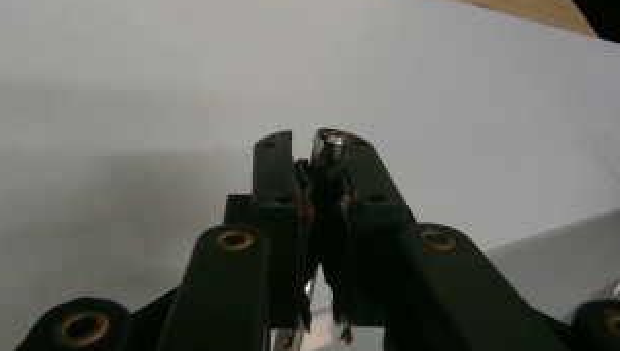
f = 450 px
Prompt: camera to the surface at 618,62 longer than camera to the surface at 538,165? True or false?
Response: true

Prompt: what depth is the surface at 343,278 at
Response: around 8.5 cm

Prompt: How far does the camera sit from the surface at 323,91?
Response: around 18.5 cm

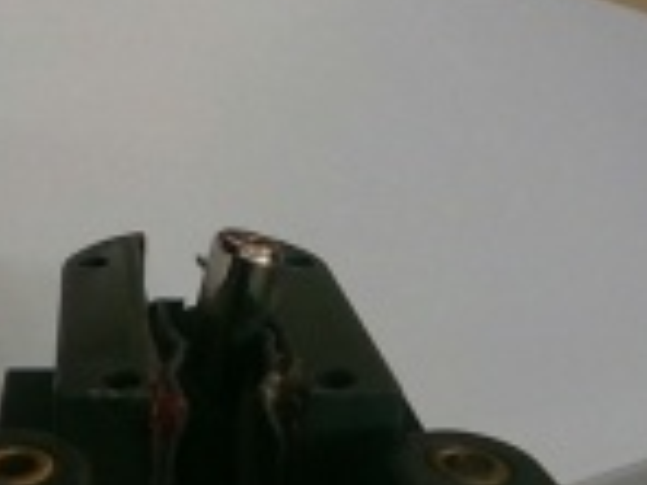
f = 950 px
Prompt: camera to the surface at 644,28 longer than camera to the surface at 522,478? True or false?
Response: true

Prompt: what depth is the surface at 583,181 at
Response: around 29.6 cm

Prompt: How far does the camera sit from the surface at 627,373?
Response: around 25.8 cm

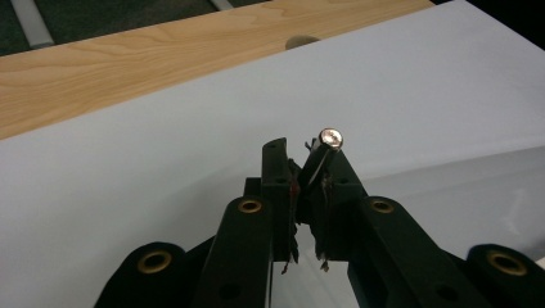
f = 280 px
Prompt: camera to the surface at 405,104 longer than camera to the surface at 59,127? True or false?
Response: true

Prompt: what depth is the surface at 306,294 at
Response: around 12.5 cm

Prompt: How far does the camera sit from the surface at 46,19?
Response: around 107.4 cm

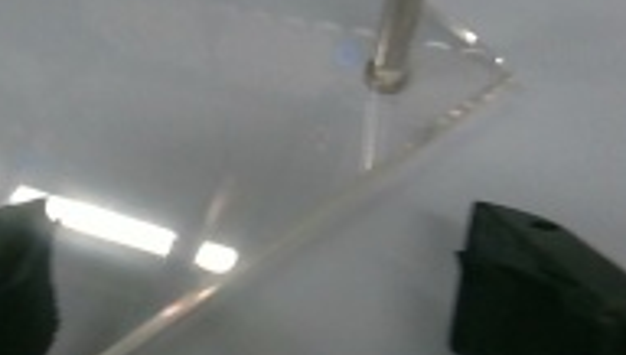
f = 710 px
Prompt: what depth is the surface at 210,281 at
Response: around 11.7 cm

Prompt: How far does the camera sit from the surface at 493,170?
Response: around 13.1 cm

